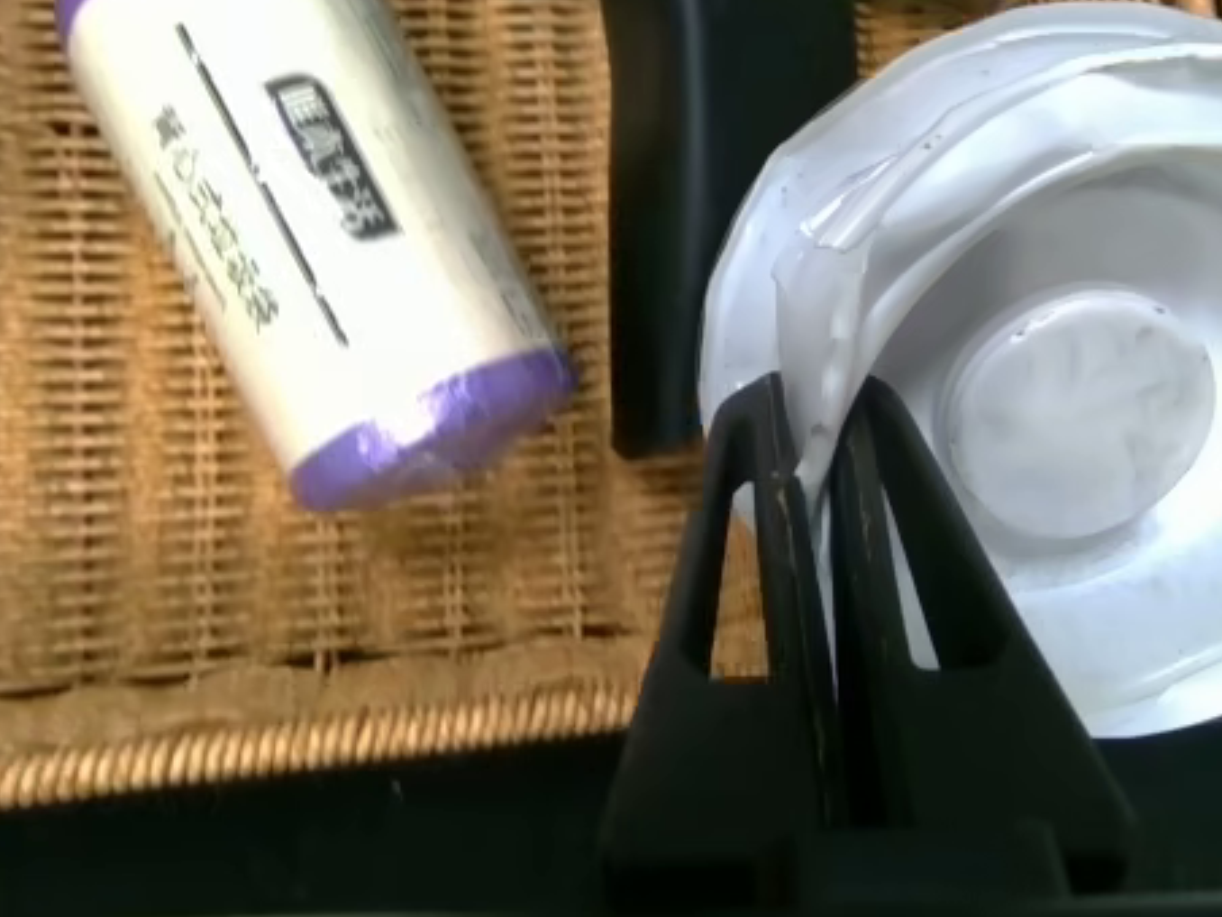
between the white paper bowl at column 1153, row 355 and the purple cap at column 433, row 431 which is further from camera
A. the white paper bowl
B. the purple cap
B.
